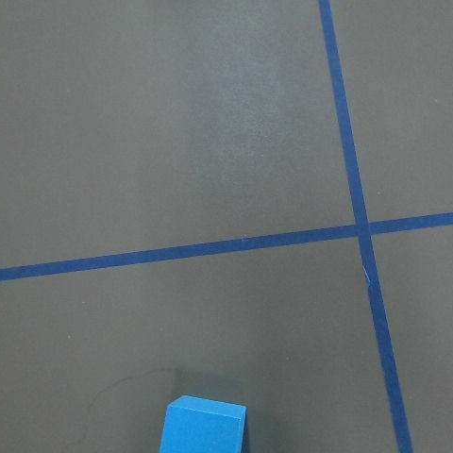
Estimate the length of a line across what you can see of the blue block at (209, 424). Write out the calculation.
Actual size ≈ 4.6 cm
Endpoints: (163, 424), (245, 424)
Apparent size = 245 - 163 = 82 px
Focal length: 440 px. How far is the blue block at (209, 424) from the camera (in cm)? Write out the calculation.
Depth = focal length · actual size / apparent size = 440 · 4.6 / 82 = 24.7 cm
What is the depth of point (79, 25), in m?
0.39
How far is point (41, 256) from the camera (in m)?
0.34
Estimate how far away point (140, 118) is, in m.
0.36
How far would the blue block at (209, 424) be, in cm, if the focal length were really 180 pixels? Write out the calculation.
Depth = focal length · actual size / apparent size = 180 · 4.6 / 82 = 10.1 cm
